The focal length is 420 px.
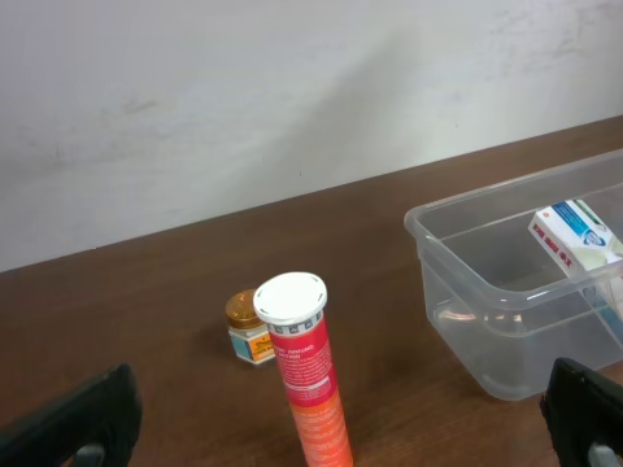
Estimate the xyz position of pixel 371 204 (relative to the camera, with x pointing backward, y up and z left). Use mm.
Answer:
(-583, 41, -85)

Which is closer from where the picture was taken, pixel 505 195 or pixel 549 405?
pixel 549 405

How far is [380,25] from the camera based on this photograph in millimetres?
574

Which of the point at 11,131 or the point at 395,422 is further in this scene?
the point at 11,131

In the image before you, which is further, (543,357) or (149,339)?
(149,339)

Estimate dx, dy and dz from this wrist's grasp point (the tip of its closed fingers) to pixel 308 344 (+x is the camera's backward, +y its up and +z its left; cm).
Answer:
(-8.6, -1.4, 0.8)

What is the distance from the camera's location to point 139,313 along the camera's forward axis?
0.46 meters

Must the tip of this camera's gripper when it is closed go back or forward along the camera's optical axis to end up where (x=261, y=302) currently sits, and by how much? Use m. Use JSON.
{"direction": "forward", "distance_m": 0.090}

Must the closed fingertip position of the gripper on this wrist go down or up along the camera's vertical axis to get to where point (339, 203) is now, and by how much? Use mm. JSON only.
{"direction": "up", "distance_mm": 77}

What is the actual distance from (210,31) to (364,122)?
0.24 m

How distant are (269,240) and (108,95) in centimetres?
26.6

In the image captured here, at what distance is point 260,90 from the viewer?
57.4 centimetres

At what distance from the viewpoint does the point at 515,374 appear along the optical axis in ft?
0.86

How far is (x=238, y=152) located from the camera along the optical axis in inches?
23.75

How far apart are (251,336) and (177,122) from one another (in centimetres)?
34.8

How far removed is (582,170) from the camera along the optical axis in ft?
1.13

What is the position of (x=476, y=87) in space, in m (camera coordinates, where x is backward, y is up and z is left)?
(-0.643, 0.230, -0.261)

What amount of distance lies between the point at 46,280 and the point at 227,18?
0.40m

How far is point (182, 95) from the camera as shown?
556 mm

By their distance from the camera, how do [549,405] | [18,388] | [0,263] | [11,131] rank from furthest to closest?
[0,263] > [11,131] > [18,388] > [549,405]

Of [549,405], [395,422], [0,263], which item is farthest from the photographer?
[0,263]

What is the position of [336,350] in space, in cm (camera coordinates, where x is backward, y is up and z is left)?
(-35.0, -9.8, -2.2)

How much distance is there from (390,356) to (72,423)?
285mm

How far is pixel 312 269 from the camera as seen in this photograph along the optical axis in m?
0.47

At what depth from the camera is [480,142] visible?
68.5 cm

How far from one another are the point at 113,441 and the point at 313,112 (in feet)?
1.84

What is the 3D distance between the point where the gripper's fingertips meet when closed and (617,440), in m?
0.05
